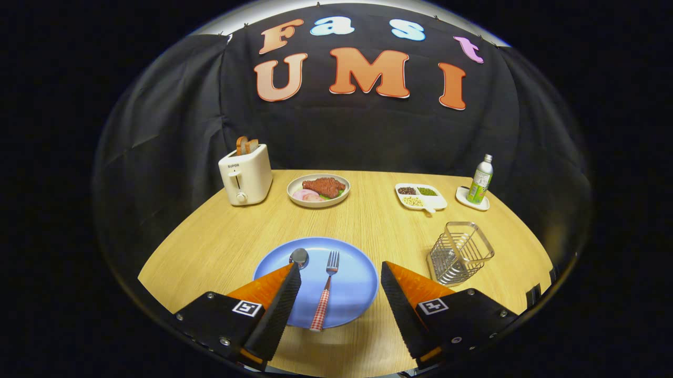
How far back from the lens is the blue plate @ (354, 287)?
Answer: 24.1cm
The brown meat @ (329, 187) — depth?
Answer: 52.6cm
